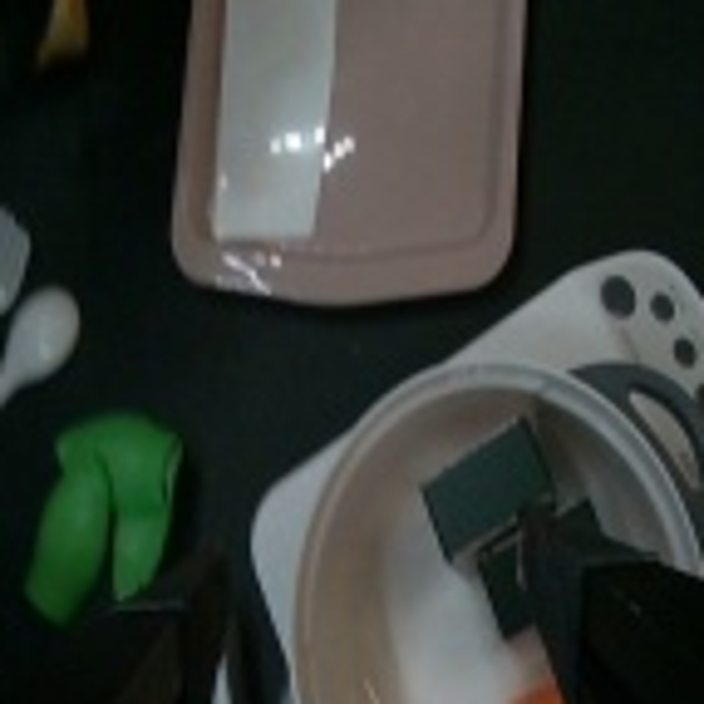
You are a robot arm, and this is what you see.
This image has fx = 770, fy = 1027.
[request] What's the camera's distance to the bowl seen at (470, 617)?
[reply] 26.7 centimeters from the camera.
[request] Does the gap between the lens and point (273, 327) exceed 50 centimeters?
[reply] No.
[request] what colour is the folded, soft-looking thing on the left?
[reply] It's bright green.
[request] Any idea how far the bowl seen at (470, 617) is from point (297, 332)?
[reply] Roughly 12.6 centimeters in a straight line.
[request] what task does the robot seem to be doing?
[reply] handling dark blocks in a round container
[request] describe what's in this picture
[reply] A dim view of a dark surface with a pinkish board, a folded green item, a white spoon-like utensil, and a round light container on a white board with dark blocks inside.
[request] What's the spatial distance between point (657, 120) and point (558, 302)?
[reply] Roughly 8.3 centimeters.
